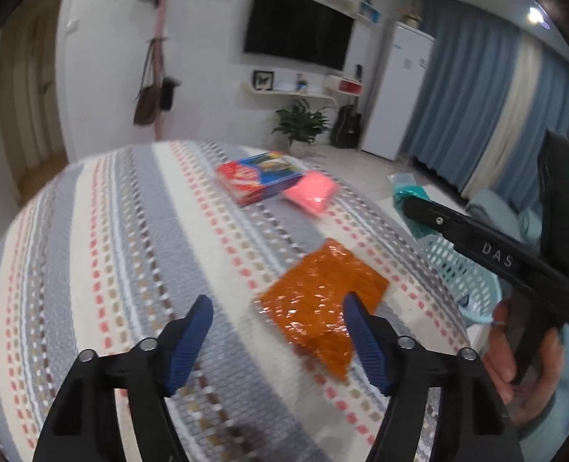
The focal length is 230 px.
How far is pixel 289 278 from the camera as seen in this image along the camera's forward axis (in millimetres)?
181

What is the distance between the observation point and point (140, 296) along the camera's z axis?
148mm

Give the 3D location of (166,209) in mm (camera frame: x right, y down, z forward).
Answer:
(-121, -23, 218)

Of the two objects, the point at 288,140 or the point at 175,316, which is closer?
the point at 175,316

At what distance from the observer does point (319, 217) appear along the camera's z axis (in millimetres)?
262

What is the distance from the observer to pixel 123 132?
1.25 m

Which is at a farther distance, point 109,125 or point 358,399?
point 109,125

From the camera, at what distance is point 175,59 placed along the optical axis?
1125 millimetres

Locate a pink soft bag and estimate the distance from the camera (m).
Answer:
(312, 190), 0.254 m

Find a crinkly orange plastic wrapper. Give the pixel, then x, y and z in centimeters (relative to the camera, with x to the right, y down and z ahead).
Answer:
(320, 298), at (2.7, 5.0, 17.0)

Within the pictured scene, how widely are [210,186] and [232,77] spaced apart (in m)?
1.67

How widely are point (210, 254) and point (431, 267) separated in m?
0.24

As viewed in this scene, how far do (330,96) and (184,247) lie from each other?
243.2 cm

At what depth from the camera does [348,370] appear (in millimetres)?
140

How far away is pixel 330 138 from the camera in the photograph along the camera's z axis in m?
2.50

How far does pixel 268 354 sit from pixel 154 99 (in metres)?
1.41

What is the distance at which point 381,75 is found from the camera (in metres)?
1.99

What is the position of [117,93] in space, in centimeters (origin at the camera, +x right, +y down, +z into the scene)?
(-109.6, -92.7, 104.5)
